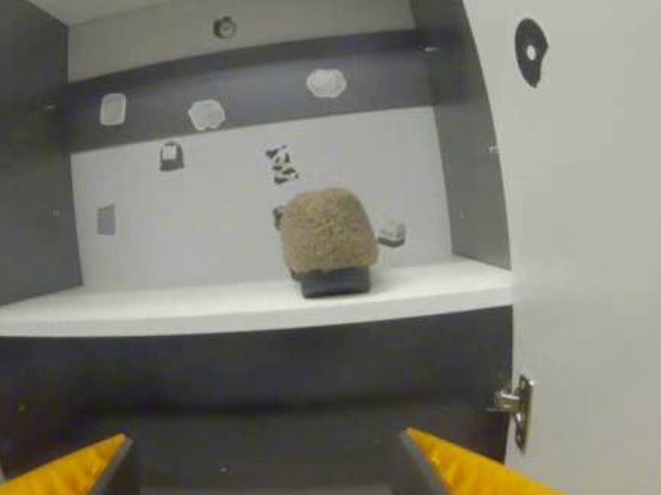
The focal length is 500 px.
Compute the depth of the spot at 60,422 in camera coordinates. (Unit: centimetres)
47.9 cm

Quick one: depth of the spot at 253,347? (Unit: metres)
0.592 m

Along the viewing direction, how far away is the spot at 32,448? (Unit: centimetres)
41.1 cm

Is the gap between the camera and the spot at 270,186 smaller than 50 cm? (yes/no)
No

